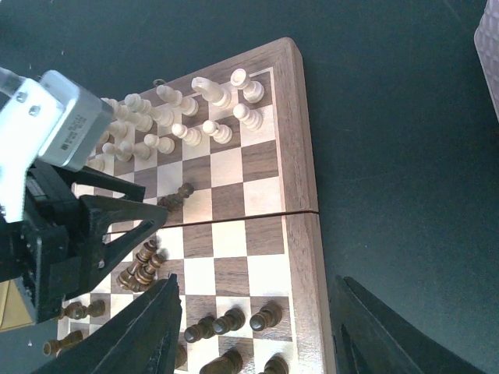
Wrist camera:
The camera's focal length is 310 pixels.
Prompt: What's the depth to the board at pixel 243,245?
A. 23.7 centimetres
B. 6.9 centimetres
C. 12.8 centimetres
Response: A. 23.7 centimetres

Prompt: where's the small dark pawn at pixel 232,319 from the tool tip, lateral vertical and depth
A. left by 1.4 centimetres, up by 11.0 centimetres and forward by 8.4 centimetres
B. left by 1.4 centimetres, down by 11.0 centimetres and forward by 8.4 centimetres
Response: B. left by 1.4 centimetres, down by 11.0 centimetres and forward by 8.4 centimetres

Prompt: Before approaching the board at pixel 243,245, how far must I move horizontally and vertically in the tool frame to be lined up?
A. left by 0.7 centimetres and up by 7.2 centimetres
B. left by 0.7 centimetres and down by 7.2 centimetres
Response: B. left by 0.7 centimetres and down by 7.2 centimetres

